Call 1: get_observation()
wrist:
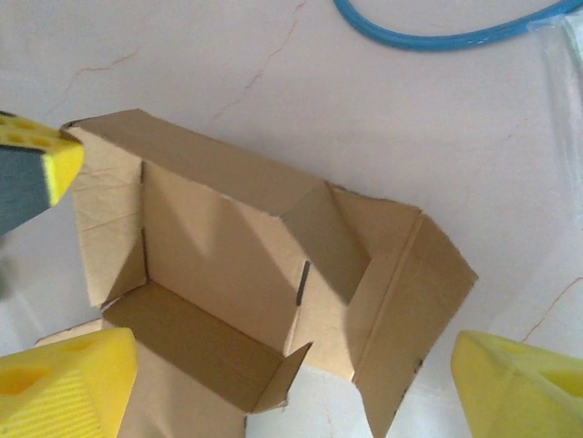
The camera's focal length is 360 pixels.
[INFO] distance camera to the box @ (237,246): 10 inches.
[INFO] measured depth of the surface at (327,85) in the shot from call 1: 10 inches.
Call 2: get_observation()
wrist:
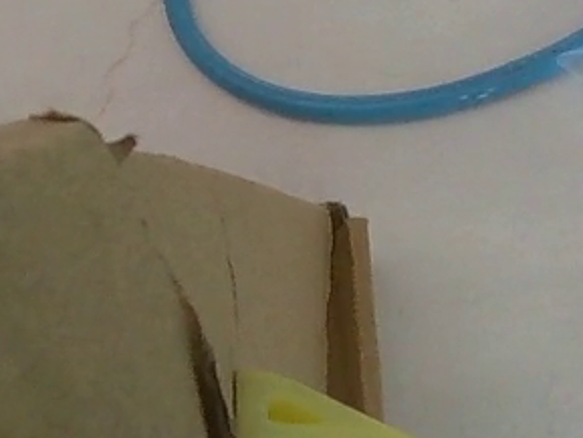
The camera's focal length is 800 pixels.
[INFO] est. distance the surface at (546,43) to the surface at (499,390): 4 inches.
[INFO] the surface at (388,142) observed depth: 10 inches.
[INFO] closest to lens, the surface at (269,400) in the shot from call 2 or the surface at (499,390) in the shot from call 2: The surface at (269,400) in the shot from call 2.
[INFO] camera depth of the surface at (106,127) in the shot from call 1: 9 inches.
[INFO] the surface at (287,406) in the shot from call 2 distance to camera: 3 inches.
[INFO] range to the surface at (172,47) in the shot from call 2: 11 inches.
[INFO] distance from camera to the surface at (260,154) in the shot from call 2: 10 inches.
